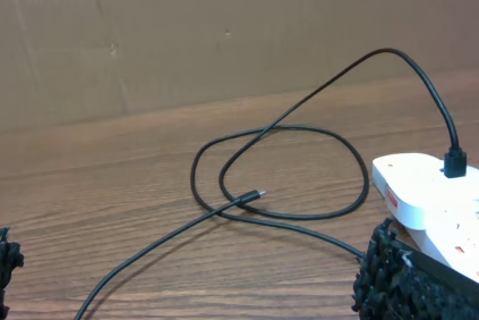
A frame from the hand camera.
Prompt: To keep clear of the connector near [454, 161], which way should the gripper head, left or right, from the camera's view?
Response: left

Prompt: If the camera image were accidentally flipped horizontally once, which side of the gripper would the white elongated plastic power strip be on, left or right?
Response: left

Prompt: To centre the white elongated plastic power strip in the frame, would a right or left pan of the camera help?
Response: right

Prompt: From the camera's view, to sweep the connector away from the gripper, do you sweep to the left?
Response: no

